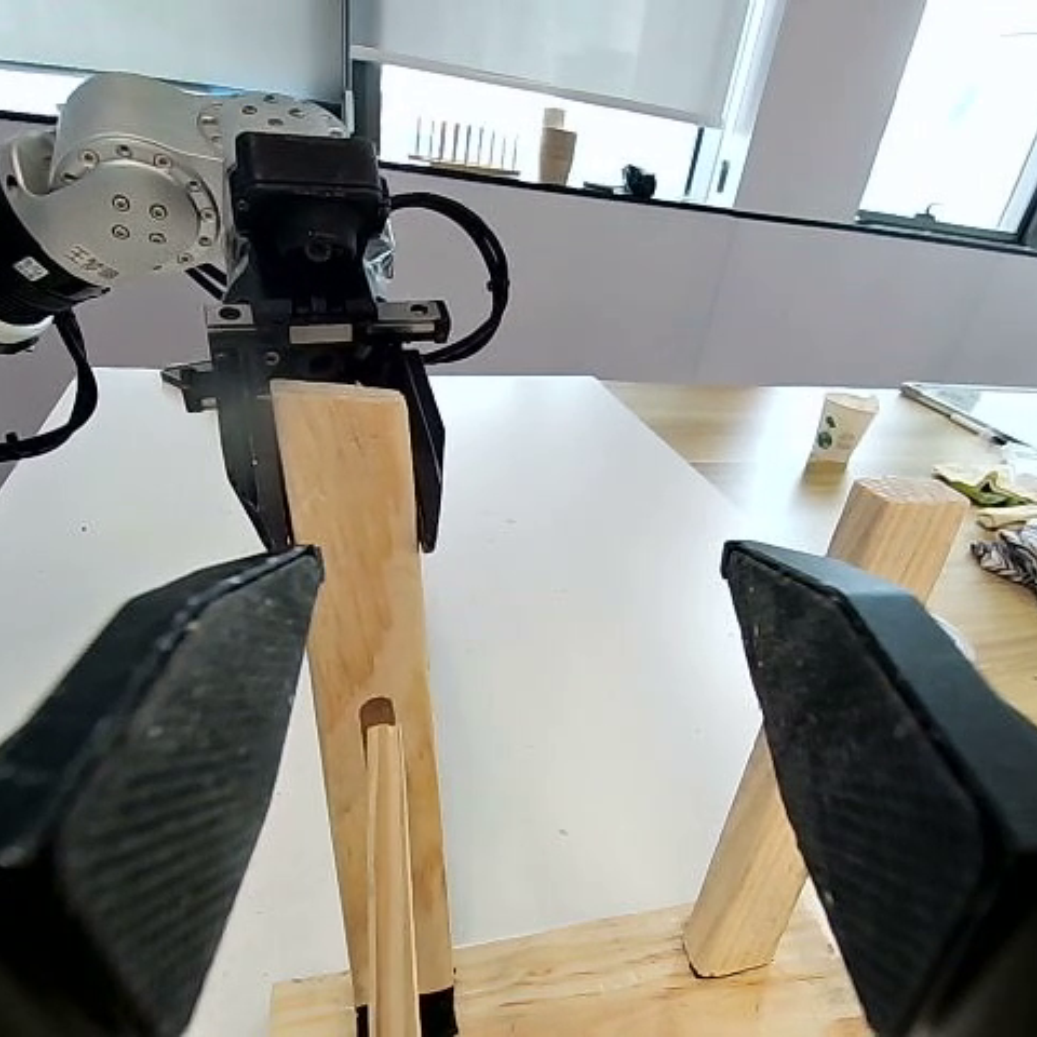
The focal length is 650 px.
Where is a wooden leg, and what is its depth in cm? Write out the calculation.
Position in the image: (342, 433)
Endpoints: (314, 694), (426, 678)
Size in the image = √((426 - 314)² + (694 - 678)²) = 113 px
Actual size ≈ 2.9 cm
Depth = focal length × actual size / size in the image = 650 × 2.9 / 113 = 16.7 cm
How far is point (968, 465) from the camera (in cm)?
77.5
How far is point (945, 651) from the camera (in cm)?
6.4
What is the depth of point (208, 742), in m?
0.067
